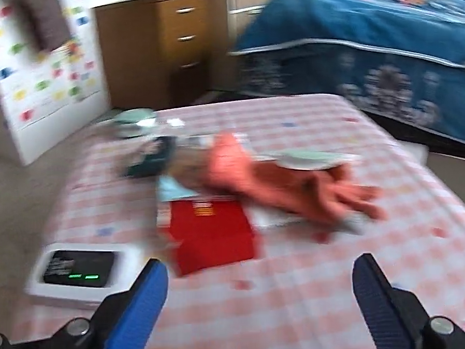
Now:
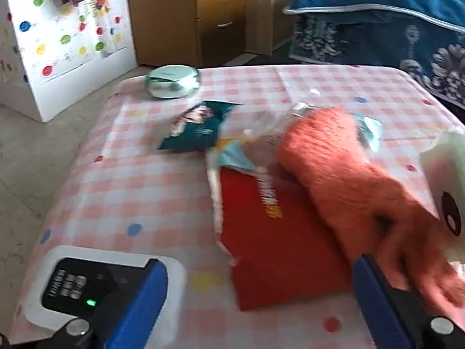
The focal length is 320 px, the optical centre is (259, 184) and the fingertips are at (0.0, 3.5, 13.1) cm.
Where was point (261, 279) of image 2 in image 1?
[195, 255]
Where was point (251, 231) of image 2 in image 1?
[191, 225]
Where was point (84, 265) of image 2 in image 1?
[72, 253]
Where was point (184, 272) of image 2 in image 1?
[140, 252]
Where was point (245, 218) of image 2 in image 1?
[184, 217]
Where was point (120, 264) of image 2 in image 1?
[99, 250]
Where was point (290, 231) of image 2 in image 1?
[217, 223]
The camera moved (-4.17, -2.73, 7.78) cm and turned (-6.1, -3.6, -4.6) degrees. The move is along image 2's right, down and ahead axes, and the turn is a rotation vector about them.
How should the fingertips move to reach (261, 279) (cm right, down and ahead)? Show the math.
Match in image 1: (195, 255)
Lens distortion: small
Without the rotation = (195, 255) rotated by (6.1, 3.6, 4.6) degrees = (213, 215)
Shift in y = 215 - 279 = -64 px
Pixels from centre = 215 - 184 = 31 px
Depth = (focal length · move down - pixels from centre · move ahead) / shift = (320 · (-2.73) - 31 · 7.78) / (-64) = (-873.6 - 241.18) / (-64) = -1114.78 / (-64) = 17.4 cm
Right of the camera = (x - centre x) · depth / focal length = (261 - 259) · 17.4 / 320 = 0.1 cm
Down from the camera = (y - centre y) · depth / focal length = (279 - 184) · 17.4 / 320 = 5.2 cm
Offset = (right, down, depth) - fingertips = (0.1, 5.2, 17.4) - (0.0, 3.5, 13.1) = (0.1, 1.7, 4.3) cm
Would the fingertips close on that exact spot? no
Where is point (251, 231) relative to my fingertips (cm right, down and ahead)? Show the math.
Match in image 1: (191, 225)
Lens distortion: small
Without the rotation = (191, 225) rotated by (6.1, 3.6, 4.6) degrees = (211, 186)
Shift in y = 186 - 231 = -45 px
Pixels from centre = 186 - 184 = 2 px
Depth = (focal length · move down - pixels from centre · move ahead) / shift = (320 · (-2.73) - 2 · 7.78) / (-45) = (-873.6 - 15.56) / (-45) = -889.16 / (-45) = 19.8 cm
Right of the camera = (x - centre x) · depth / focal length = (251 - 259) · 19.8 / 320 = -0.5 cm
Down from the camera = (y - centre y) · depth / focal length = (231 - 184) · 19.8 / 320 = 2.9 cm
Offset = (right, down, depth) - fingertips = (-0.5, 2.9, 19.8) - (0.0, 3.5, 13.1) = (-0.5, -0.6, 6.7) cm
Would the fingertips close on that exact spot? no
